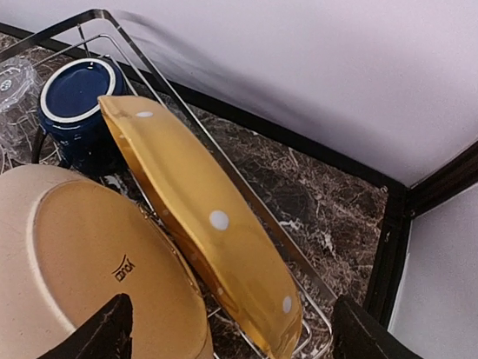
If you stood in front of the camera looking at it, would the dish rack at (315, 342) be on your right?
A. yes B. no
B.
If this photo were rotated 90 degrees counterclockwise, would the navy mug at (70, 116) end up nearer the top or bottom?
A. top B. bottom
B.
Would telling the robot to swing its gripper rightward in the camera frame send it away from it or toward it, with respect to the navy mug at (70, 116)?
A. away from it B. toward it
A.
